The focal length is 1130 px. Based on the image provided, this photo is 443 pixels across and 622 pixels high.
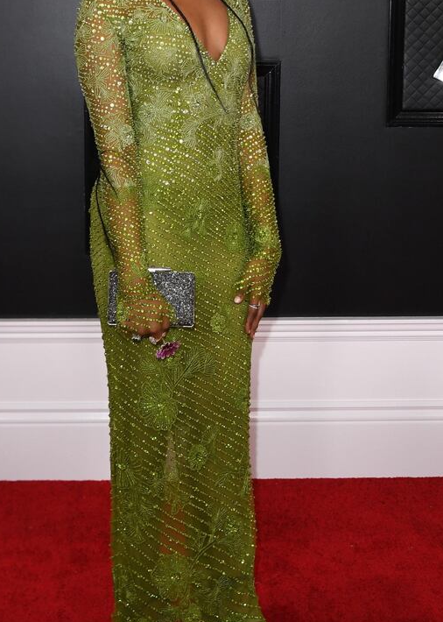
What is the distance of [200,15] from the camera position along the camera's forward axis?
2.60 metres

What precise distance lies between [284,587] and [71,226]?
1.35m

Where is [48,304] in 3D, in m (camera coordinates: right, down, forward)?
(-0.58, -0.02, 3.80)

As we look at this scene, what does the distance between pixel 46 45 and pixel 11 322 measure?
0.93m

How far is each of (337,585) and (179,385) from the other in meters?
0.94

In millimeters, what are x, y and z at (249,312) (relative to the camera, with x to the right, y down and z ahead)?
(68, 3, 2772)

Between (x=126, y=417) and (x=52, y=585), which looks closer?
(x=126, y=417)

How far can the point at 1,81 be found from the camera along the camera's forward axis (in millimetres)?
3594

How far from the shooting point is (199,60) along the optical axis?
2.56 m

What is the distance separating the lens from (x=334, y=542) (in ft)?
11.6

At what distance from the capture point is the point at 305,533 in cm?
358

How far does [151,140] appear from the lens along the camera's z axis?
2.59 m

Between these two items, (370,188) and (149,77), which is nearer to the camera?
(149,77)

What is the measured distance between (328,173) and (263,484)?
1.08m

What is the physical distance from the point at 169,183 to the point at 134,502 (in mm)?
787

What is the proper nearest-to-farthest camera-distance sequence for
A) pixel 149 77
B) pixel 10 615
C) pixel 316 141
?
pixel 149 77
pixel 10 615
pixel 316 141

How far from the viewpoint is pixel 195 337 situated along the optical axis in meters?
2.70

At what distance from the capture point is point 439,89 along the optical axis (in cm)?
368

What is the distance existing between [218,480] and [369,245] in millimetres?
1313

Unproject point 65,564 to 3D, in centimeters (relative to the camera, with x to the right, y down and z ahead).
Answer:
(-46, 75, 338)

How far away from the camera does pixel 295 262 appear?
3.81 m

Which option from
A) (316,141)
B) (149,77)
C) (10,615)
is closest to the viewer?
(149,77)
